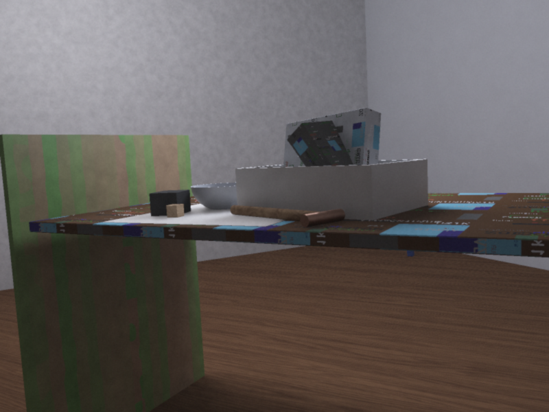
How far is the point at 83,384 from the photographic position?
1.71 meters

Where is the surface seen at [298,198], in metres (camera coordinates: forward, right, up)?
(1.256, 0.057, 0.017)

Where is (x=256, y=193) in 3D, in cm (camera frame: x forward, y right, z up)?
(133.7, -4.7, 3.2)

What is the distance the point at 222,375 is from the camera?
226.5 cm

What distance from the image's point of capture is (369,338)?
2606 mm

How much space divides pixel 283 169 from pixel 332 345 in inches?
59.41

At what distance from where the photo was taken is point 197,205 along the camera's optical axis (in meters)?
1.67

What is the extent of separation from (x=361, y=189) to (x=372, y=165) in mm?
60

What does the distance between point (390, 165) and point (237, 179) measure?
404 mm

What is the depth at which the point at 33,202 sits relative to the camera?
5.061 feet

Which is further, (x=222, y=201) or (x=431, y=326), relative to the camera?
(x=431, y=326)

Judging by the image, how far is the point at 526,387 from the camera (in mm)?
2011

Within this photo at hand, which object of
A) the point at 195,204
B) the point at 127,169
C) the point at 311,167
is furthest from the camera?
the point at 127,169

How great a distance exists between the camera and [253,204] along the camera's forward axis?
134.8cm

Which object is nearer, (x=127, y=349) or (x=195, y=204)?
(x=195, y=204)

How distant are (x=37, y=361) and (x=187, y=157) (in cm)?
96.1

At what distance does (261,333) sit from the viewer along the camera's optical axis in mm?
2764
